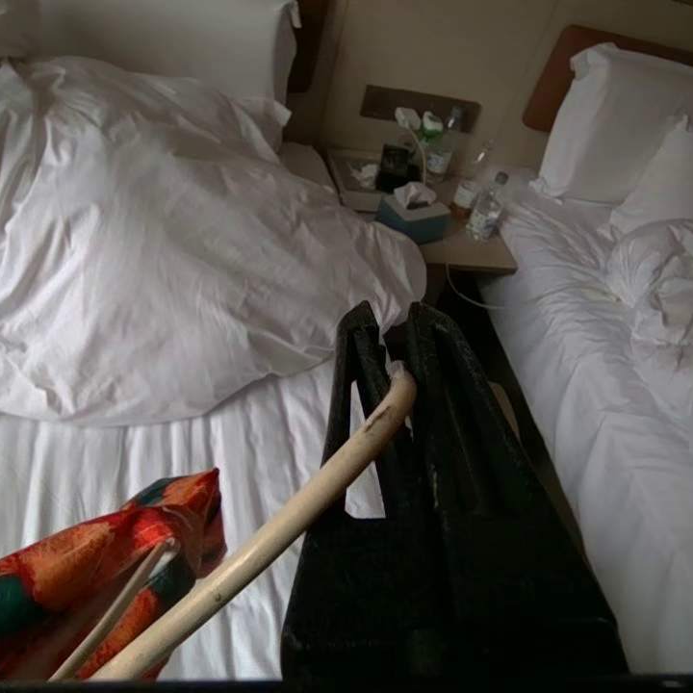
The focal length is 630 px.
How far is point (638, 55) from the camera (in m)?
1.667
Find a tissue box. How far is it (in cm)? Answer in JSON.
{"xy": [421, 222], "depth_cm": 156.0}
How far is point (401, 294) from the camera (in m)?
1.149
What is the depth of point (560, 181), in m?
1.794
